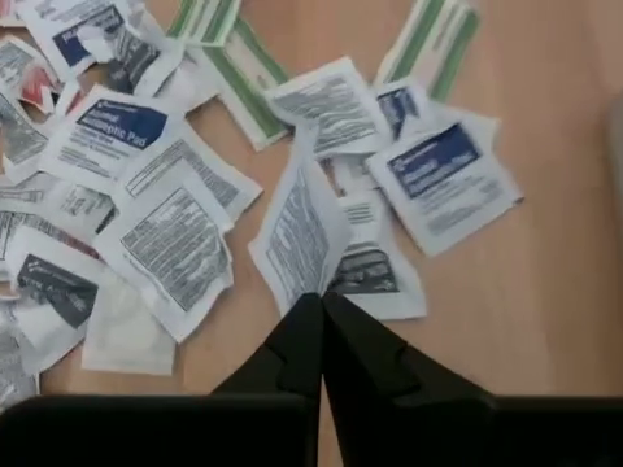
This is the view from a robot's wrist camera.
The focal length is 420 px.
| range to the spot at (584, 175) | 189 millimetres |
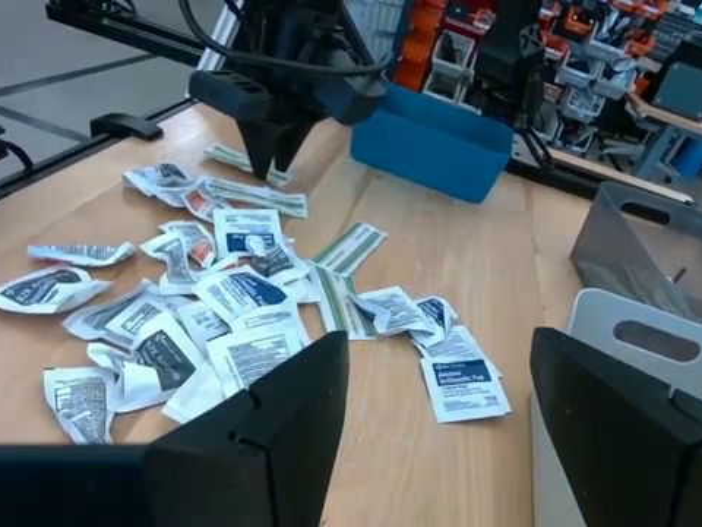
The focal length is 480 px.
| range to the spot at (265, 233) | 392 millimetres |
